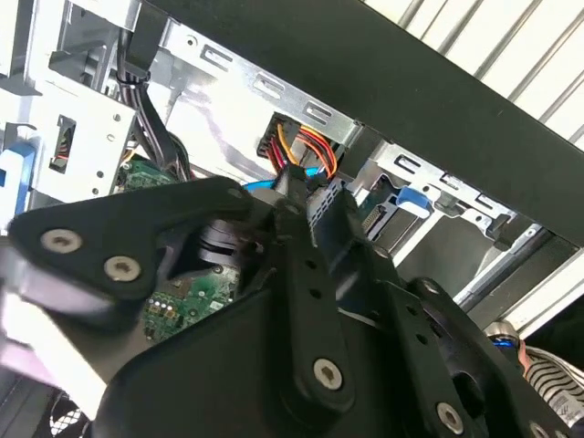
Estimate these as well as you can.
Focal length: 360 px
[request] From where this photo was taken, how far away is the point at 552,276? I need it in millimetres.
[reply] 426 millimetres
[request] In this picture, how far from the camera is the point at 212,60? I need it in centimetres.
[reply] 13.7 centimetres
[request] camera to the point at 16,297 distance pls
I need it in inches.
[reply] 2.6 inches
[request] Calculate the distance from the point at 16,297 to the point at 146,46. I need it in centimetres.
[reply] 10.5 centimetres
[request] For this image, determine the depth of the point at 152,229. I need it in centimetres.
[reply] 8.1 centimetres
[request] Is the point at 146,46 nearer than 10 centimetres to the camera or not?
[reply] nope
